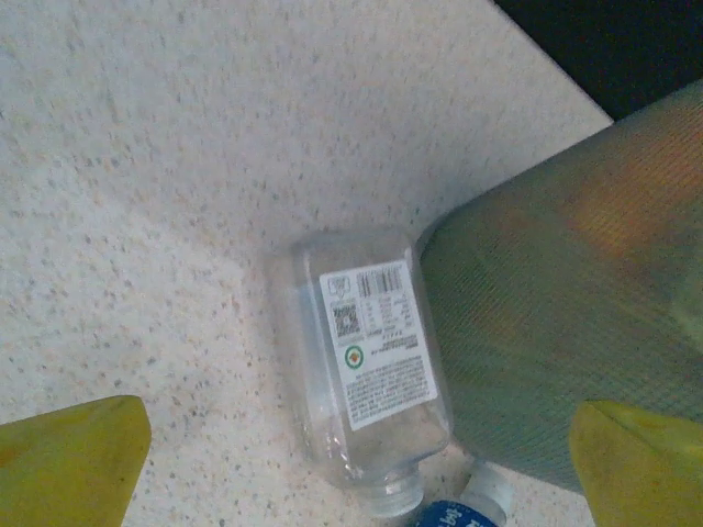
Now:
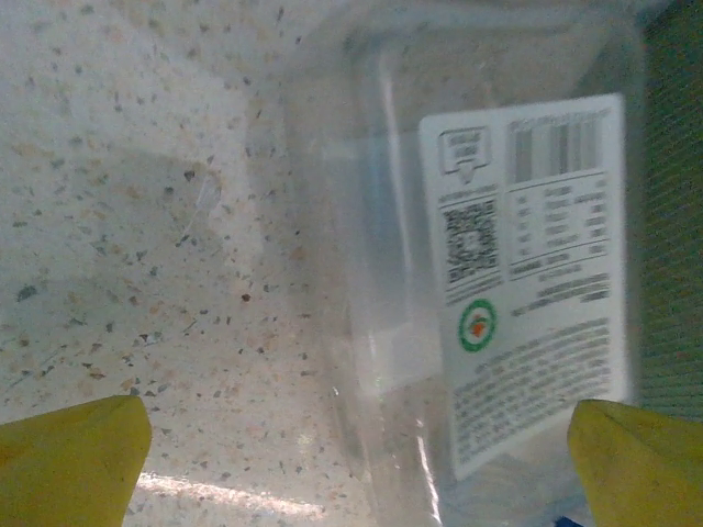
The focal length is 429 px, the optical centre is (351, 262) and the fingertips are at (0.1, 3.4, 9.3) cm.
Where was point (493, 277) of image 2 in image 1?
[359, 336]
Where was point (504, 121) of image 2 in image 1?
[354, 273]
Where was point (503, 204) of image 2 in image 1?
[359, 305]
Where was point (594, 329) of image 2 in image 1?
[415, 361]
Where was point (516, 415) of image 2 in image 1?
[381, 402]
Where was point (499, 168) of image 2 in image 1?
[355, 291]
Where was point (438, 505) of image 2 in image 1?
[346, 444]
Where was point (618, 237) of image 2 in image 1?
[417, 318]
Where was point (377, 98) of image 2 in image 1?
[303, 268]
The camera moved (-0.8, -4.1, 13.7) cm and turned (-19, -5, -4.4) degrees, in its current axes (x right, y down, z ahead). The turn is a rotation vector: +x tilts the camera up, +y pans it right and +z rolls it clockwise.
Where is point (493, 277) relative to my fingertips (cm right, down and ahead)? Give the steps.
In image 1: (359, 336)
Lens distortion: small
Corrected for the turn = (359, 336) rotated by (19, 5, 4.4) degrees = (397, 194)
Shift in x = 397 − 493 = -96 px
Pixels from centre = 397 − 351 = 46 px
Depth = (focal length × move right − pixels from centre × move ahead) ÷ shift = (429 × (-0.8) − 46 × 13.7) ÷ (-96) = (-343.2 − 630.2) ÷ (-96) = -973.4 ÷ (-96) = 10.1 cm
Right of the camera = (x − centre x) × depth ÷ focal length = (493 − 351) × 10.1 ÷ 429 = 3.3 cm
Down from the camera = (y − centre y) × depth ÷ focal length = (277 − 262) × 10.1 ÷ 429 = 0.4 cm
From the fingertips = (right, down, depth) − fingertips = (3.3, 0.4, 10.1) − (0.1, 3.4, 9.3) = (3.2, -3.0, 0.8) cm
Between the fingers? no
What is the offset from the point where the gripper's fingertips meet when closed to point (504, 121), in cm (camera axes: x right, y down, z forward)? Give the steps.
In image 1: (354, 273)
Lens distortion: small
Corrected for the turn = (354, 273) rotated by (19, 5, 4.4) degrees = (398, 128)
Shift in x = 398 − 504 = -106 px
Pixels from centre = 398 − 351 = 47 px
Depth = (focal length × move right − pixels from centre × move ahead) ÷ shift = (429 × (-0.8) − 47 × 13.7) ÷ (-106) = (-343.2 − 643.9) ÷ (-106) = -987.1 ÷ (-106) = 9.3 cm
Right of the camera = (x − centre x) × depth ÷ focal length = (504 − 351) × 9.3 ÷ 429 = 3.3 cm
Down from the camera = (y − centre y) × depth ÷ focal length = (121 − 262) × 9.3 ÷ 429 = -3.1 cm
From the fingertips = (right, down, depth) − fingertips = (3.3, -3.1, 9.3) − (0.1, 3.4, 9.3) = (3.2, -6.5, 0.0) cm
Between the fingers? no
